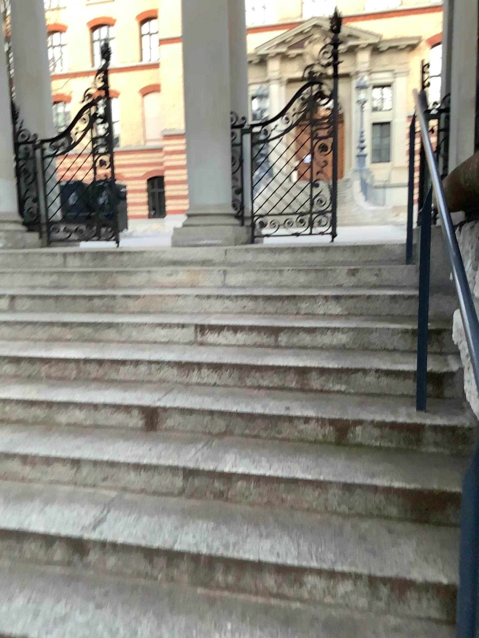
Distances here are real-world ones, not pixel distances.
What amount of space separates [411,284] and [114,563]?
7.78 ft

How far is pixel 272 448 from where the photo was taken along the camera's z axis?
91.0 inches

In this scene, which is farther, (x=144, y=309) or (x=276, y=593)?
(x=144, y=309)

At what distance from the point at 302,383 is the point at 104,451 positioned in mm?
995

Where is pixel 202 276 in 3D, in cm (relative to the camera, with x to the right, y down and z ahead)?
(-26, -25, 373)

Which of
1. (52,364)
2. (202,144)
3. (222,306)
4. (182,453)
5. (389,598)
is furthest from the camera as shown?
(202,144)

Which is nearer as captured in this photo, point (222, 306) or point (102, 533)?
point (102, 533)

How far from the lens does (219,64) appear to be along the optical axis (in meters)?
4.46

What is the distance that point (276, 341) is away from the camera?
9.95ft

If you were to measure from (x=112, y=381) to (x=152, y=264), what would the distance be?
140 cm

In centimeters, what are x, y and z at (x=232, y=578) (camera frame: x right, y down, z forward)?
(-2, 88, 174)

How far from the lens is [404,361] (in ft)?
8.91

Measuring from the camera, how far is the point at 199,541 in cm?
188

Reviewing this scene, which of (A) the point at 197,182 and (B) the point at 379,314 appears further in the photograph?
(A) the point at 197,182

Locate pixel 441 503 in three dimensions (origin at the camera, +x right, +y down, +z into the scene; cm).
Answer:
(75, 70, 194)

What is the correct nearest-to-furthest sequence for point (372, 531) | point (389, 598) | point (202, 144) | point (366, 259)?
point (389, 598) → point (372, 531) → point (366, 259) → point (202, 144)

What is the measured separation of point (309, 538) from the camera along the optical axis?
1.87 metres

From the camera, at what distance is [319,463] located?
2.18 m

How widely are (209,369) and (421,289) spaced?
1184 mm

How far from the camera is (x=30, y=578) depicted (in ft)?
6.13

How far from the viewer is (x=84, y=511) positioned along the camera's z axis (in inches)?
80.9

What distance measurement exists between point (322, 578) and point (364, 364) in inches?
48.6

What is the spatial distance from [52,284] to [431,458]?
9.41 feet
